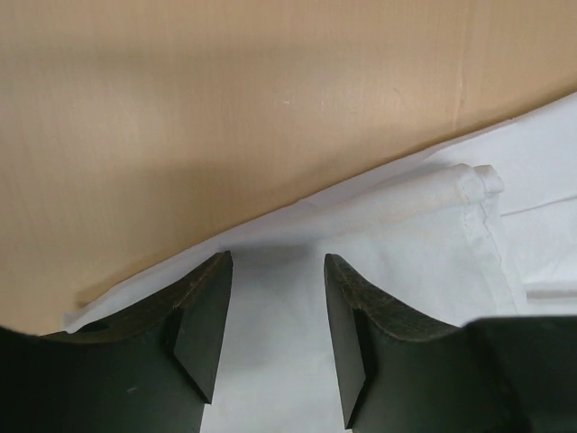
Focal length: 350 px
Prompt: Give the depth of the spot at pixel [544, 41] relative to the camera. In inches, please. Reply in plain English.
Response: Measured from the camera, the spot at pixel [544, 41] is 6.5 in away.

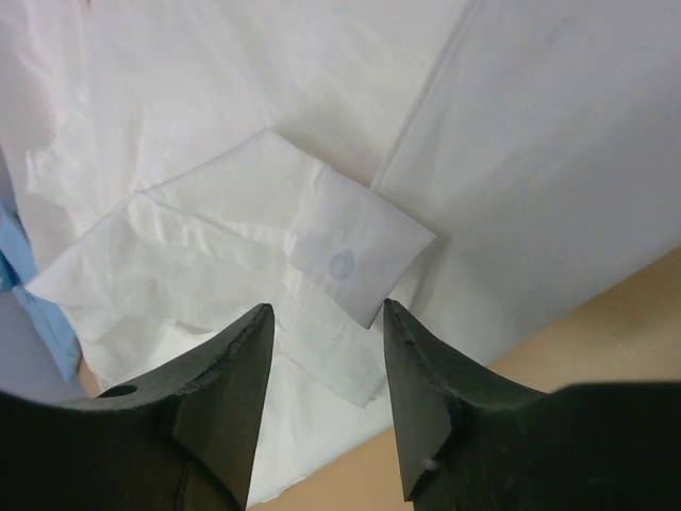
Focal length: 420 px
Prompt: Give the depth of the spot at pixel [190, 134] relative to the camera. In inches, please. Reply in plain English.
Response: Measured from the camera, the spot at pixel [190, 134] is 10.9 in away.

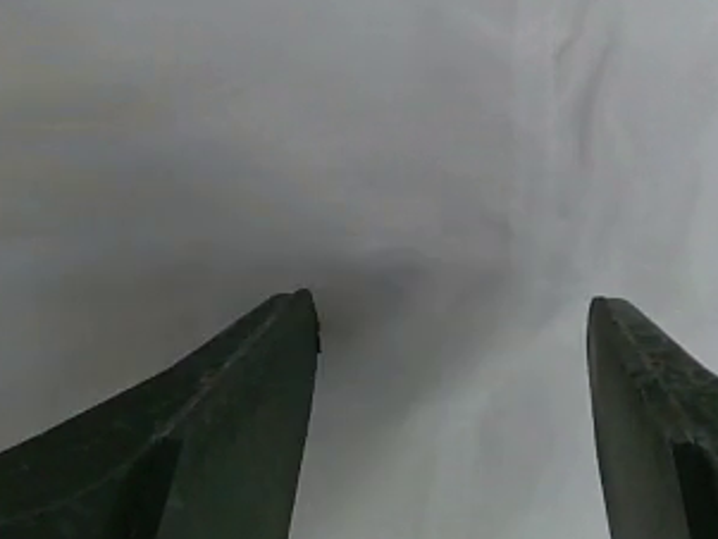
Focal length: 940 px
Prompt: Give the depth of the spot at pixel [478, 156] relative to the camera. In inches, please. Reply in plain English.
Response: Measured from the camera, the spot at pixel [478, 156] is 6.0 in away.

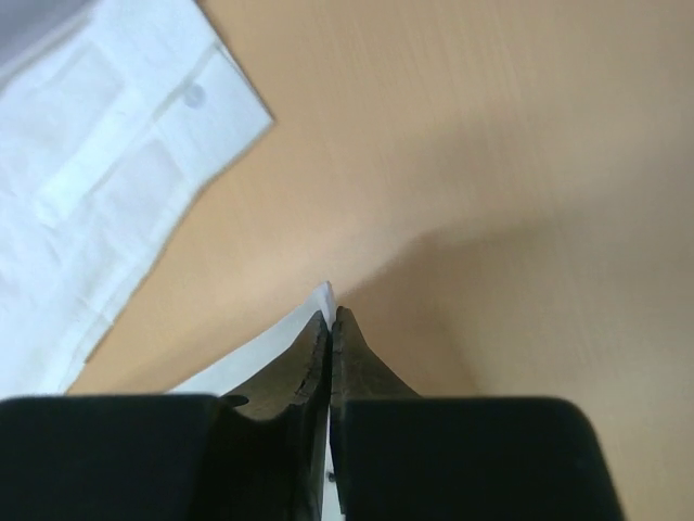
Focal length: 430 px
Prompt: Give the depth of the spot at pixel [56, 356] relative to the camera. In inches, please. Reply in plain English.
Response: Measured from the camera, the spot at pixel [56, 356] is 10.5 in away.

